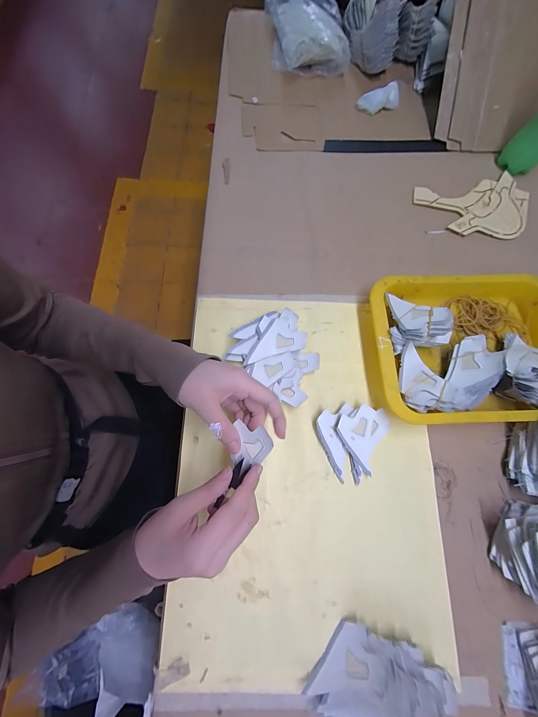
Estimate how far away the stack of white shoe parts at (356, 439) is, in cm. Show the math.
Opposite edges: (343, 404), (343, 483)
Actual size ≈ 10.0 cm
Size in pixels = 483 - 404 = 79 px
Focal length ≈ 260 px
Distance from the camera = focal length · actual size / size in pixels = 260 · 10.0 / 79 = 32.9 cm
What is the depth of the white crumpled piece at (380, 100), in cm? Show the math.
Opposite edges: (357, 108), (399, 90)
Actual size ≈ 8.4 cm
Size in pixels = √((399 - 357)² + (108 - 90)²) = 46 px
Distance from the camera = focal length · actual size / size in pixels = 260 · 8.4 / 46 = 47.5 cm
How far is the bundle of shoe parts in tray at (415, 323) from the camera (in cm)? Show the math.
Opposite edges: (390, 328), (453, 328)
Actual size ≈ 8.4 cm
Size in pixels = 453 - 390 = 63 px
Distance from the camera = focal length · actual size / size in pixels = 260 · 8.4 / 63 = 34.7 cm
